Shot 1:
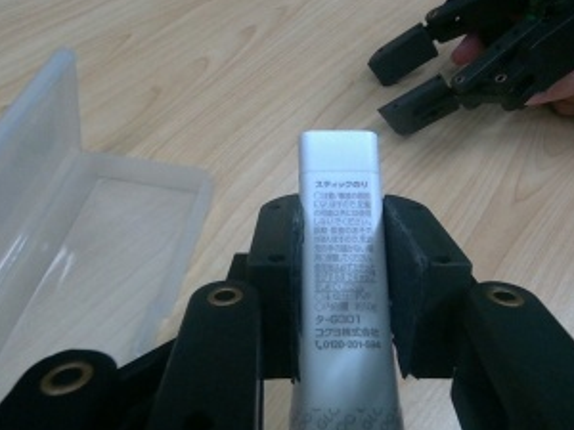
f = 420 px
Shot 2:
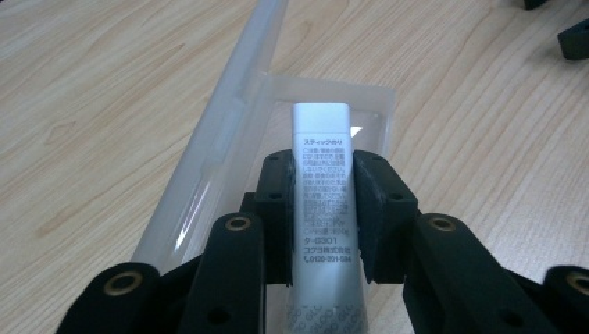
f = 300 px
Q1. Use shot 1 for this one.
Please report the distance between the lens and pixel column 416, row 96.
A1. around 0.222 m

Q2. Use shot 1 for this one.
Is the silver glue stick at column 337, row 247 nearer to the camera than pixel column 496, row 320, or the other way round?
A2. pixel column 496, row 320

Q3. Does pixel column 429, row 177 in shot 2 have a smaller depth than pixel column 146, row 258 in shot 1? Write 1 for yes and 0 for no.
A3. 1

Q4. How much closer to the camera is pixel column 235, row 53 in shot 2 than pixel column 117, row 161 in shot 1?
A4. 0.142 m

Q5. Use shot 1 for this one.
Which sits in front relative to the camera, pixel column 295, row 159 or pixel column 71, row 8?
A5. pixel column 295, row 159

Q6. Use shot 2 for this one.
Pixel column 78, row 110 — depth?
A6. around 0.202 m

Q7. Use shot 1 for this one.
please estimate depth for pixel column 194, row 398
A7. around 0.052 m

